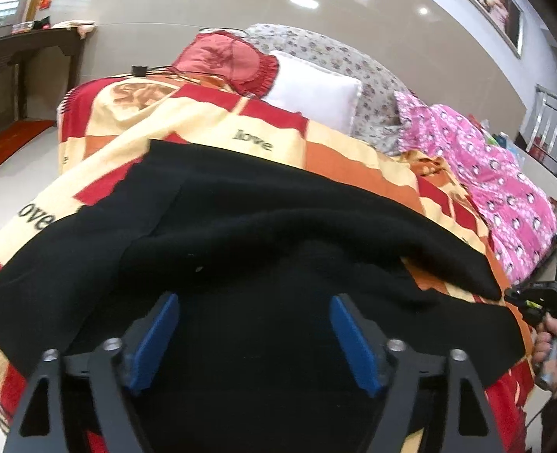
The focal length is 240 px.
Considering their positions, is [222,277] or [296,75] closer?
[222,277]

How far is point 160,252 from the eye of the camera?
4.55 inches

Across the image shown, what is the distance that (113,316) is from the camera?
0.286ft

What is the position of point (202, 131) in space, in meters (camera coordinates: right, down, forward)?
(-0.097, -0.125, 0.285)

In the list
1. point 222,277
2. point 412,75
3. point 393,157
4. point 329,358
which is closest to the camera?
point 329,358

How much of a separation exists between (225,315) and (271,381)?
4.2 cm

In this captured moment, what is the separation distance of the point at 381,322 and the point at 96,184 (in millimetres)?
249

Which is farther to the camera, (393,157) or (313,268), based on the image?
(393,157)

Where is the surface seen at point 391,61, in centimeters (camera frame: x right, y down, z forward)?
(68.4, -95.2, 103.1)

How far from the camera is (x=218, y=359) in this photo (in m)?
0.097

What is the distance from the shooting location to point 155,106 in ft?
1.174

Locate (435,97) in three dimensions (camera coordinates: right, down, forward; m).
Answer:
(1.031, -0.823, 1.123)

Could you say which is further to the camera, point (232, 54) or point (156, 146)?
point (232, 54)

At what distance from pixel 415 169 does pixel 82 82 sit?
203.5cm

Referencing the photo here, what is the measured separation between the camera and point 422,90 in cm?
110.9

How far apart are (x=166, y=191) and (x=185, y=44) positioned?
1369 mm

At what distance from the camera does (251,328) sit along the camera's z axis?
116 mm

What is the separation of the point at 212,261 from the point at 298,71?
0.910m

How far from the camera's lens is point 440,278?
0.237 m

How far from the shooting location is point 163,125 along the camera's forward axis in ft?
0.821

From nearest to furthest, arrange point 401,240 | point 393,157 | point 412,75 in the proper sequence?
point 401,240 < point 393,157 < point 412,75

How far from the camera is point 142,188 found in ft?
0.528

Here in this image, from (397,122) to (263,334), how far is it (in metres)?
1.193
